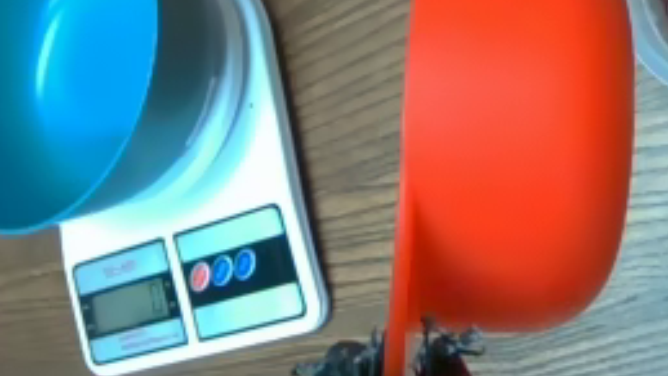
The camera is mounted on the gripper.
1. camera to the red-orange scoop at (519,122) distance pls
A: 1.1 inches
B: 6.5 inches
C: 2.0 inches
D: 3.6 inches
D
2. Quick check: how far is the surface at (174,168) from the red-orange scoop at (519,122)?
A: 8.1 inches
B: 13.0 inches
B
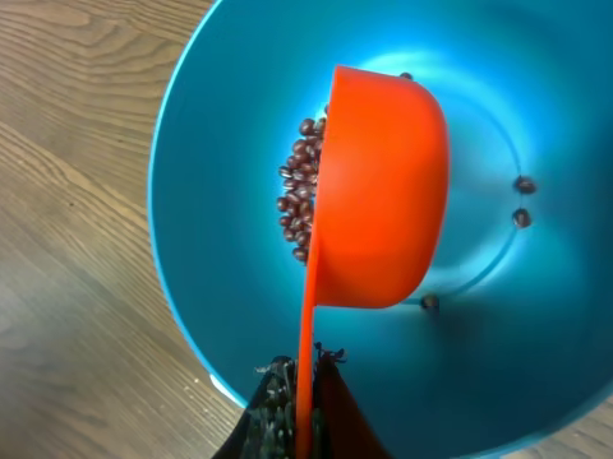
3. camera to the surface at (236,130) distance pls
A: 7.2 inches
B: 3.3 inches
A
4. Quick check: how far is the surface at (207,149) from the tilted scoop at (381,191)?
A: 4.4 inches
B: 8.0 inches
C: 2.4 inches
D: 1.4 inches
A
